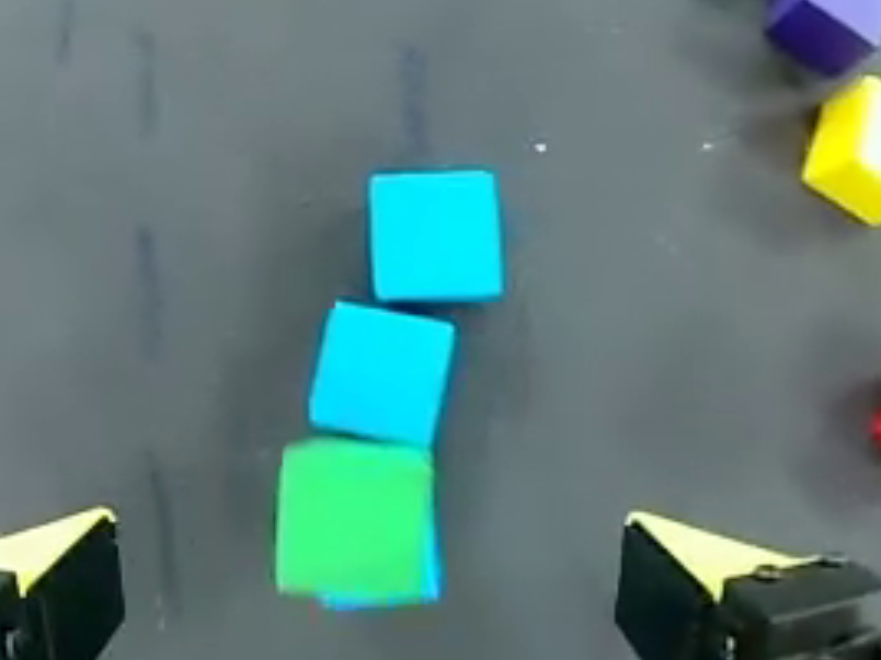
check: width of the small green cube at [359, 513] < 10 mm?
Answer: Nope.
